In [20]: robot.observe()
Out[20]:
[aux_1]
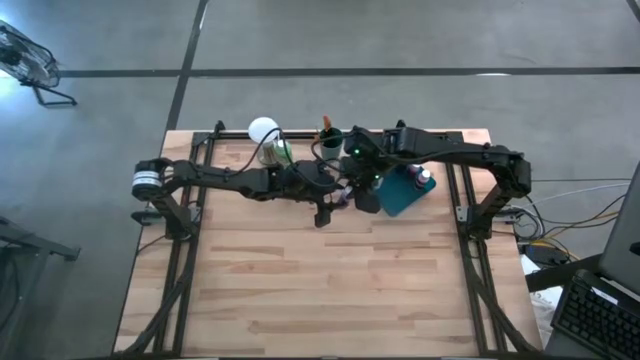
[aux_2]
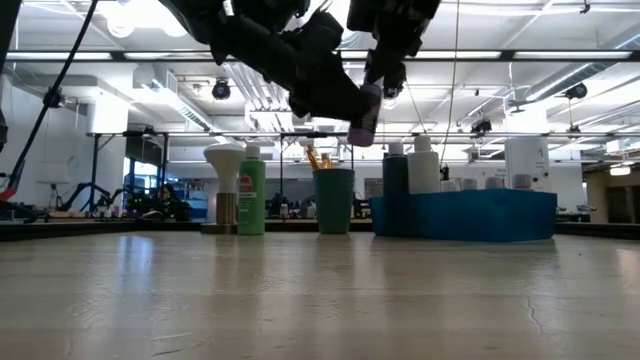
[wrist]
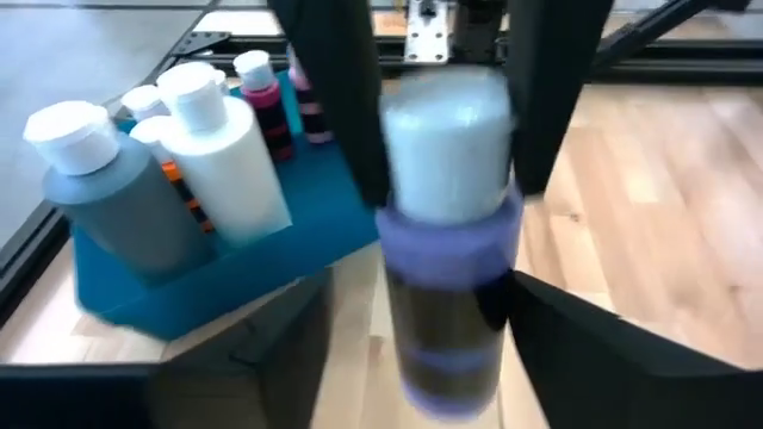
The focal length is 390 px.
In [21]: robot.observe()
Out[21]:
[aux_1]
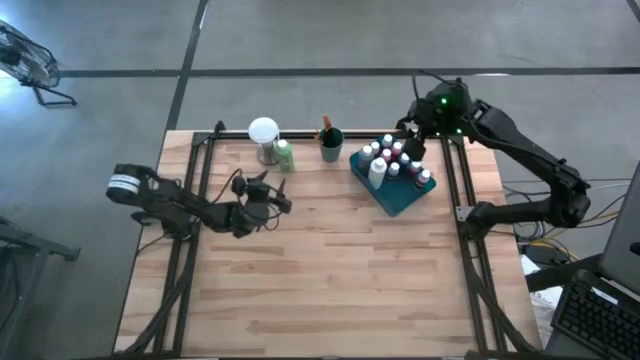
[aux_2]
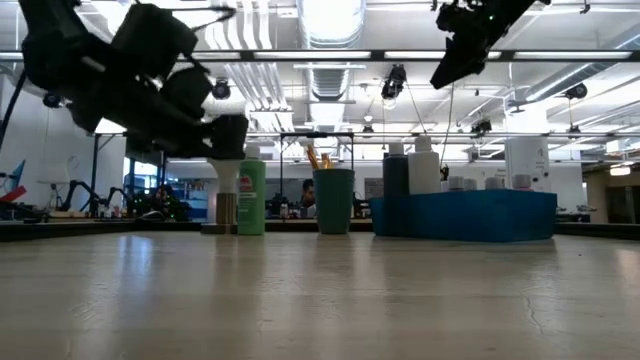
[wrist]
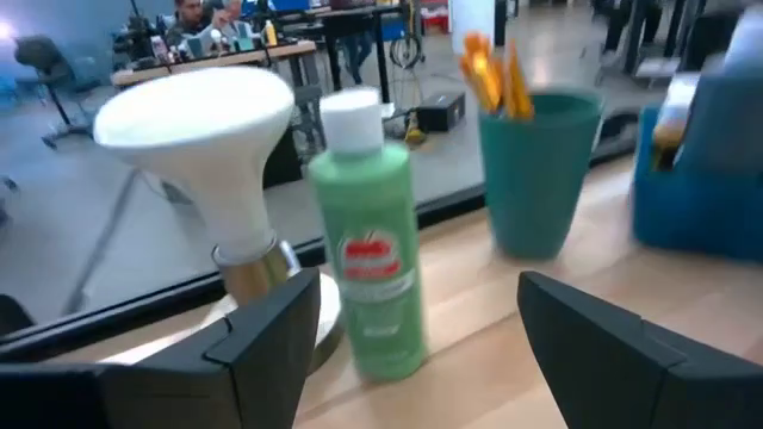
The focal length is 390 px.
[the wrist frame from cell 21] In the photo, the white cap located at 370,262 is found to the left of the gripper.
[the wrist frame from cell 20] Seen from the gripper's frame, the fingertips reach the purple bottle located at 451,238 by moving 0.1 in to the right, 1.0 in up and 1.1 in back.
